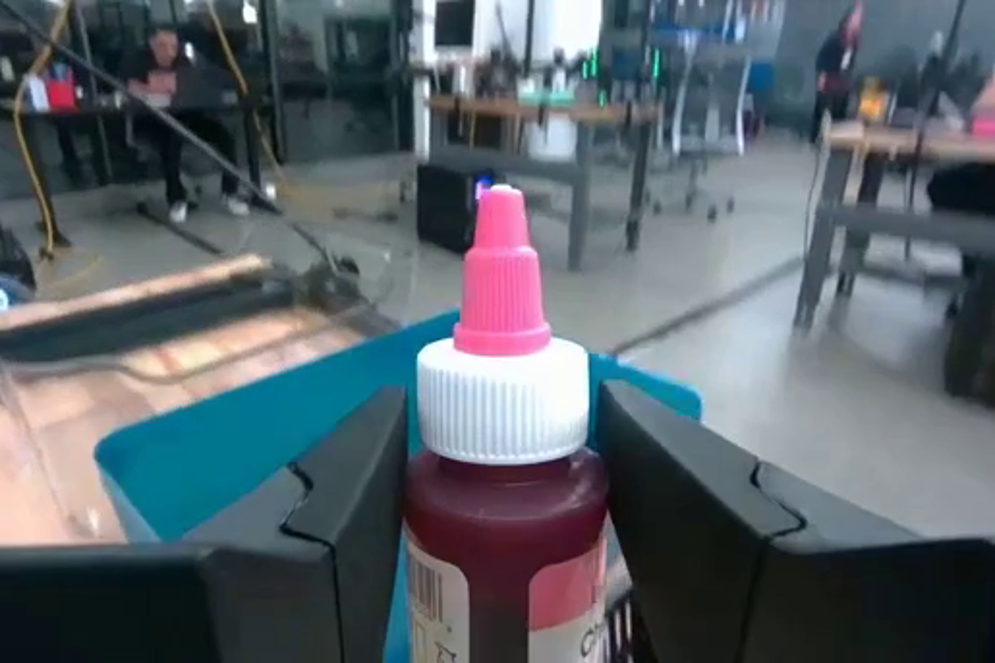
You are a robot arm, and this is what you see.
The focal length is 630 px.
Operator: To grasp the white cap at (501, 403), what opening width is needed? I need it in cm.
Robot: I'd say 1.5cm.
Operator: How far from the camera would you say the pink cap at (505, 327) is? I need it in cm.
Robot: The pink cap at (505, 327) sits about 9.4cm away.
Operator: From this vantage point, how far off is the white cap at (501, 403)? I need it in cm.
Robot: Roughly 8.8cm.
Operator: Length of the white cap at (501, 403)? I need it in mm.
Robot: Around 25mm, longest side.
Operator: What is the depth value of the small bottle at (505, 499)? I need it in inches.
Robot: Approximately 3.6in.
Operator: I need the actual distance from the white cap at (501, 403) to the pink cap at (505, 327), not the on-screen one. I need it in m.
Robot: About 0.012m apart.
